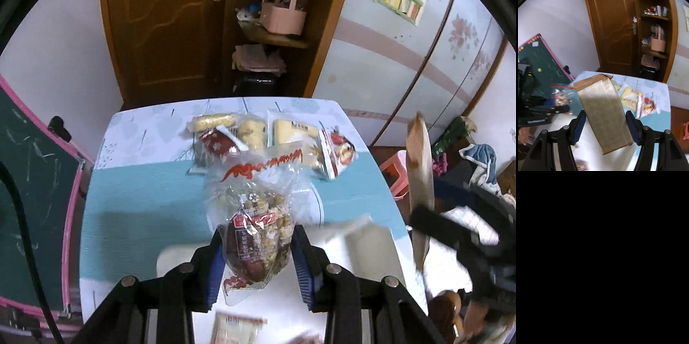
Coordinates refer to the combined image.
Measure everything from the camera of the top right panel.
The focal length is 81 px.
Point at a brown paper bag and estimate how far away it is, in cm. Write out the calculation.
Location: (604, 111)
Edges: (587, 119), (622, 106)
Size in pixels = √((622 − 587)² + (119 − 106)²) = 37 px
Actual size ≈ 5.3 cm
Distance from the camera = focal length × actual size ÷ size in pixels = 81 × 5.3 ÷ 37 = 11.6 cm
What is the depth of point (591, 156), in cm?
23.2
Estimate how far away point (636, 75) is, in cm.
145.8
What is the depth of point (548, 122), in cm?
10.5
